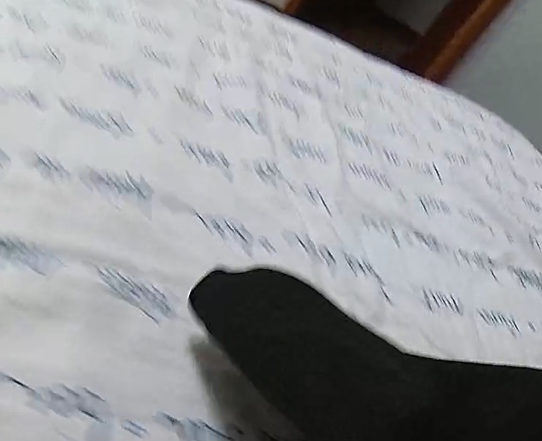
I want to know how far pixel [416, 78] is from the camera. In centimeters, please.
76.1 centimeters
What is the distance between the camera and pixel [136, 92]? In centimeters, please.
37.8 centimeters
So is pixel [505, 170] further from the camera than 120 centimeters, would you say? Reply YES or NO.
NO
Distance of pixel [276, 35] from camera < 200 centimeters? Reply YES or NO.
YES
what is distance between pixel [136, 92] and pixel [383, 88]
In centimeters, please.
37.7 centimeters
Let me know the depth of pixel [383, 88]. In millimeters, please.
666 millimeters
